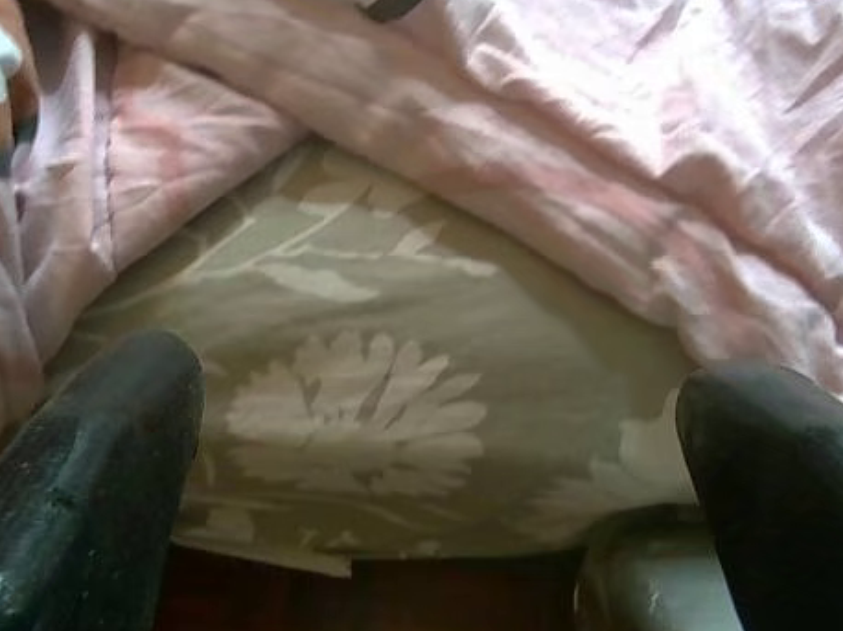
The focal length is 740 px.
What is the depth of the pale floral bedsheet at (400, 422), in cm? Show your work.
True span ≈ 22.0 cm
Edge pixels: (137, 266), (583, 530)
Span in pixels = √((583 − 137)² + (530 − 266)²) = 518 px
Distance = focal length × true span ÷ span in pixels = 740 × 22.0 ÷ 518 = 31.4 cm
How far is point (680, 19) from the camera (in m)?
0.290
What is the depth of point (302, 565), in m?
0.473
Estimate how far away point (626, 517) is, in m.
0.314
